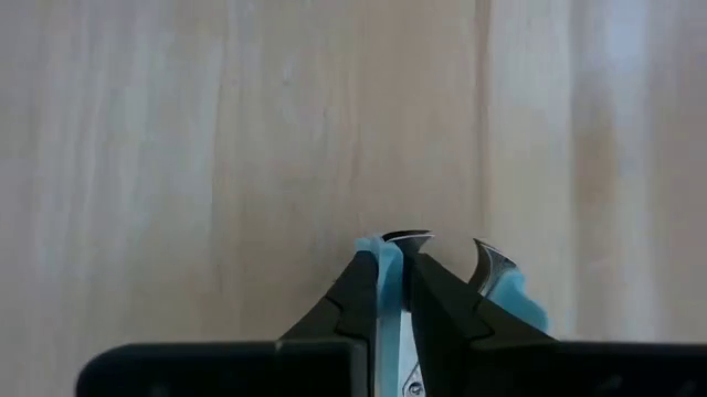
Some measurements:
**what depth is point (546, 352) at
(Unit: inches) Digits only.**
1.6

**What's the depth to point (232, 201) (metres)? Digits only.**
0.110

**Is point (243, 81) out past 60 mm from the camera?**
Yes

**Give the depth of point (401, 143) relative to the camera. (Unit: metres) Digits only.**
0.126

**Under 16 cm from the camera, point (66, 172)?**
Yes

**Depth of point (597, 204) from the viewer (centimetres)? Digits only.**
14.7

